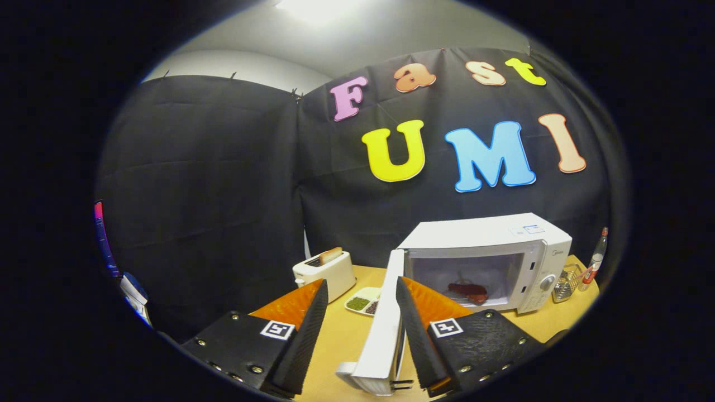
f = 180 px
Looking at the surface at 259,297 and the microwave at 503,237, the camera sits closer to the microwave at 503,237.
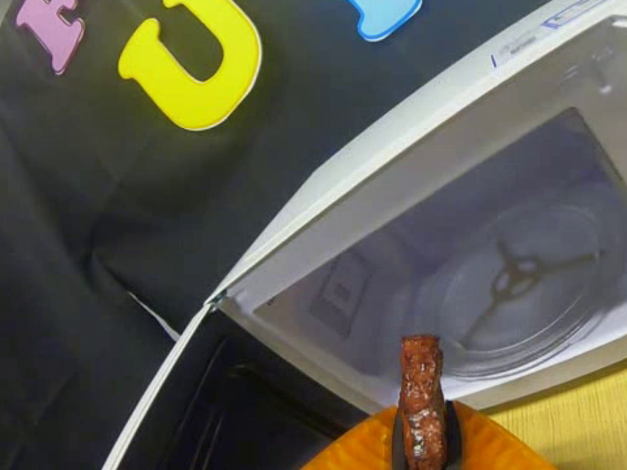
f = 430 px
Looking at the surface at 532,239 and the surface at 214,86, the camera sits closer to the surface at 532,239.
